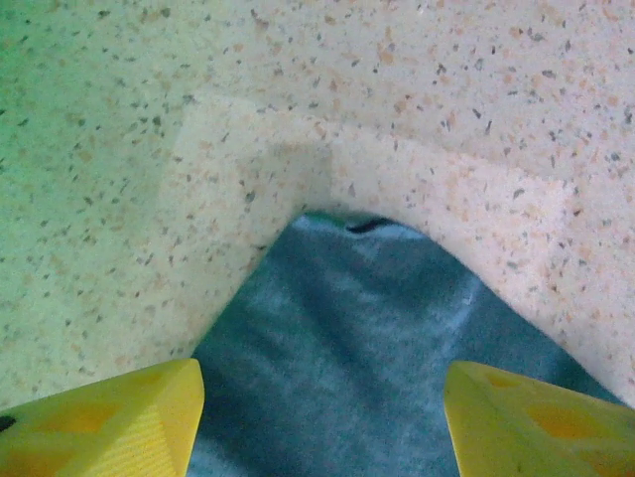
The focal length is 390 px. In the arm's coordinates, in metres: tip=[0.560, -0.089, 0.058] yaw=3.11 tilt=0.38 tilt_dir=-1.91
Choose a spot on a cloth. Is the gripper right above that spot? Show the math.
Cloth: pixel (324, 360)
Going straight down, the gripper lands at: (309, 325)
Error right in the picture: about 0.005 m
Error up in the picture: about -0.013 m
Picture right, in the arm's axes = (cos(yaw), sin(yaw)) = (cos(3.11), sin(3.11)) = (-1.000, 0.032)
Picture up, in the arm's axes = (-sin(yaw), cos(yaw)) = (-0.032, -1.000)
Move = error right * picture right + error up * picture up = 0.005 * (-1.000, 0.032) + (-0.013) * (-0.032, -1.000) = (-0.005, 0.013) m
Goal = tip + move = (0.560, -0.089) + (-0.005, 0.013) = (0.555, -0.076) m
Distance to move = sqrt((-0.005)^2 + 0.013^2) = 0.014 m
Lined up (within 0.02 m)? 0.014 < 0.02, so yes
